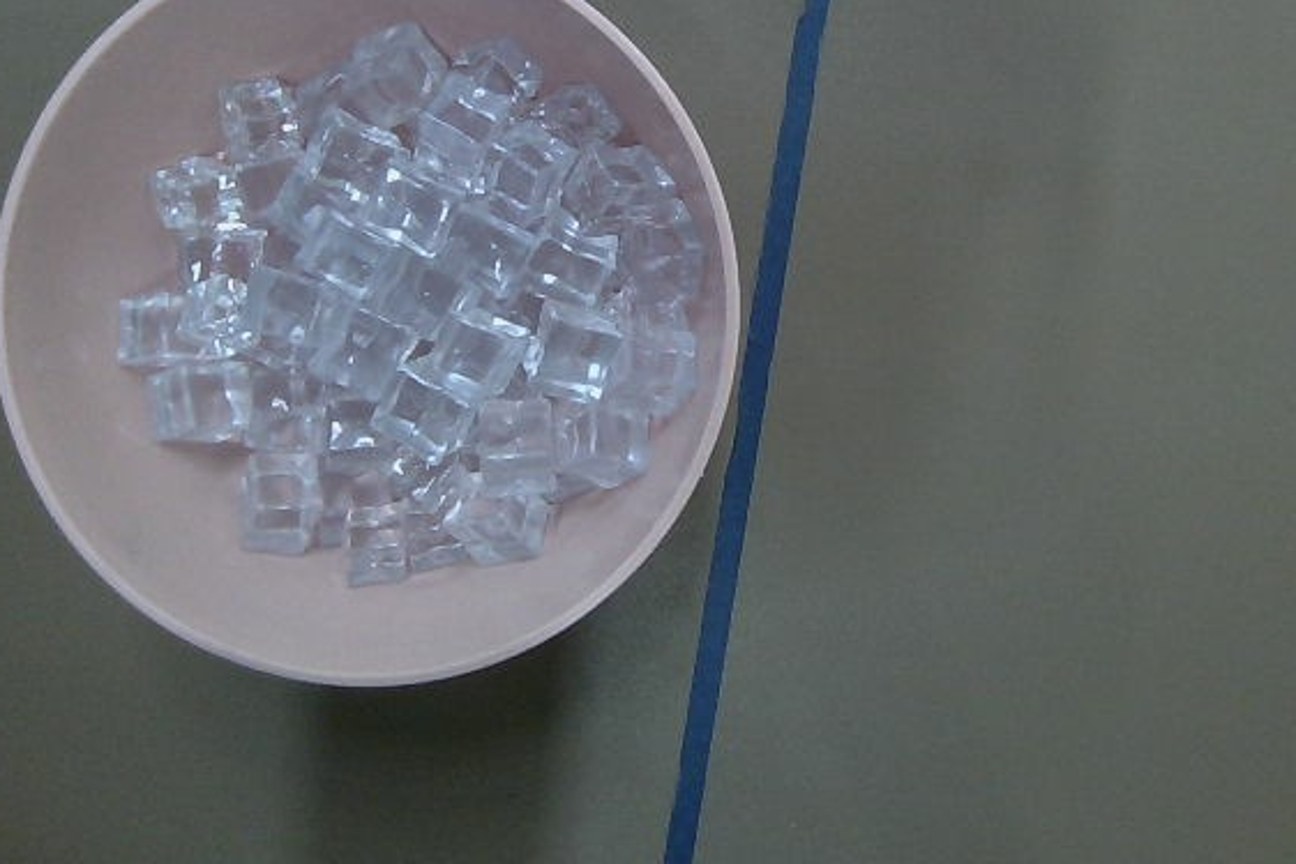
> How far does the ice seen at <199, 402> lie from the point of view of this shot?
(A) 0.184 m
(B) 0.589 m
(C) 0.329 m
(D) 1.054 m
(C)
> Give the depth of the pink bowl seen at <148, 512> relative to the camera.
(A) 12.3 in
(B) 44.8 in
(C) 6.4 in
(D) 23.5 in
(A)
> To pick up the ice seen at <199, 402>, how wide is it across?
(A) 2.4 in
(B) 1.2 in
(B)
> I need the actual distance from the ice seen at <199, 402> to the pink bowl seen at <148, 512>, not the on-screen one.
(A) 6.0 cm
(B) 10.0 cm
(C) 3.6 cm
(C)
